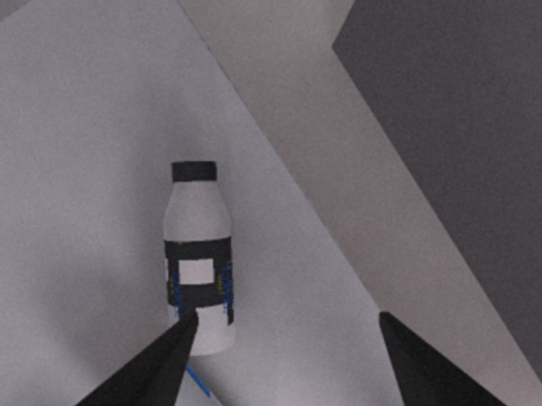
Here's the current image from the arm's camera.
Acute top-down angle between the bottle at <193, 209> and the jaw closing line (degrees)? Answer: 88
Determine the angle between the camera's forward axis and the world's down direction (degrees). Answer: 3
